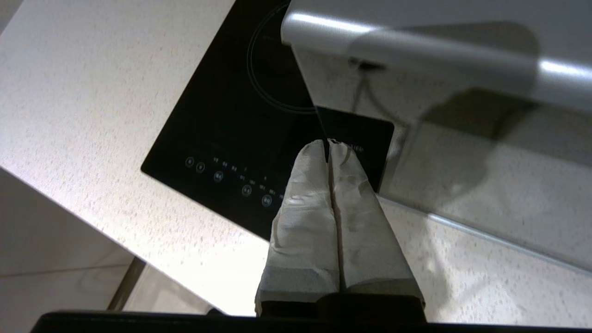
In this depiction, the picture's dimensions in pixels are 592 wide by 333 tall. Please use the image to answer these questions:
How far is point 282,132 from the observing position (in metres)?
0.373

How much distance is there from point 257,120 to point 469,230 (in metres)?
0.273

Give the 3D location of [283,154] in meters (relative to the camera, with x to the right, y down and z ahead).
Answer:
(-0.017, -0.016, 0.365)

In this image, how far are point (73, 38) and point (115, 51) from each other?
108mm

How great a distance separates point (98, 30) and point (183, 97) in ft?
0.795

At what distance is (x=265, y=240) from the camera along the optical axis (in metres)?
0.347

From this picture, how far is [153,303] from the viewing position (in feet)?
3.796

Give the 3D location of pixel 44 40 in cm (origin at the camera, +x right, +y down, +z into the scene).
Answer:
(-46.3, -23.2, 53.8)

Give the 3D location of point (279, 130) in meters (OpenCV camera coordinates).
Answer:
(-0.023, -0.046, 0.375)

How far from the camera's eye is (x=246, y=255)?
13.70 inches

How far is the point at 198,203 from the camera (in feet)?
1.240

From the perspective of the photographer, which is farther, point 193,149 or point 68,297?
point 68,297

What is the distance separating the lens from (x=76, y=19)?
0.533 metres

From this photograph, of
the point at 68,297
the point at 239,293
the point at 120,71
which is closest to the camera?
the point at 239,293

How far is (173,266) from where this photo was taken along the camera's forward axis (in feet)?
1.204

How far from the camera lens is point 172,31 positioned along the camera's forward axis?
0.471m

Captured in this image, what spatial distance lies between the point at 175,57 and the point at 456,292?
1.579 feet

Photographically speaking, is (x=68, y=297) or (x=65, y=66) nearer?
(x=65, y=66)

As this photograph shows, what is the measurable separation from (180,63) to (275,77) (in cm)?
16.2

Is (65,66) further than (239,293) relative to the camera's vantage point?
Yes

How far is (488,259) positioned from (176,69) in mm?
469

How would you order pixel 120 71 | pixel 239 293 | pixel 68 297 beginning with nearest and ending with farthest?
pixel 239 293 → pixel 120 71 → pixel 68 297

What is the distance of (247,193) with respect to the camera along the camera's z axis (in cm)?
36.4
